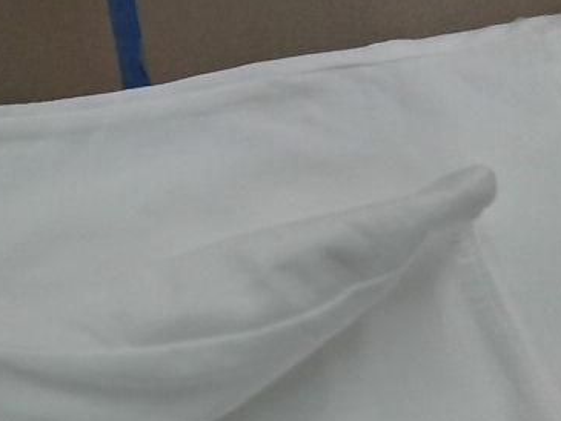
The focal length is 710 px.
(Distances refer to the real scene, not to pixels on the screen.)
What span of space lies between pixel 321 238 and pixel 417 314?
3.9 centimetres

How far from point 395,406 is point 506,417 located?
33 mm

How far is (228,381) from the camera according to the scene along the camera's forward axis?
226 mm

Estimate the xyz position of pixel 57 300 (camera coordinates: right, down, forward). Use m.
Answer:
(-0.073, 0.030, 0.228)

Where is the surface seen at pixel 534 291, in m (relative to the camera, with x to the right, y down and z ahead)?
(0.078, 0.025, 0.231)

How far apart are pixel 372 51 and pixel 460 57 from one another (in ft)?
0.092

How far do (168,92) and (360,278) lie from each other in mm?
88

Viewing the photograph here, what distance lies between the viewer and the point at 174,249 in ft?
0.768

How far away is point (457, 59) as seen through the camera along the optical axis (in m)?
0.238

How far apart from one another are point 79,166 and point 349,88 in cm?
9.5

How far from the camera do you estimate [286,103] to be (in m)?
0.238

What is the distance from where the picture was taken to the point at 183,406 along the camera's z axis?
8.92 inches

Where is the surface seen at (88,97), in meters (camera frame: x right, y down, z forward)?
(-0.066, -0.039, 0.238)

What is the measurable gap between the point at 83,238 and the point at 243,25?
91mm

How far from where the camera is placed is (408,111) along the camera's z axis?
0.237 metres

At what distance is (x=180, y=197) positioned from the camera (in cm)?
23.6

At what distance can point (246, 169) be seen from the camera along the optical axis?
0.236 m

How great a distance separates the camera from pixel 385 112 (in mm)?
237
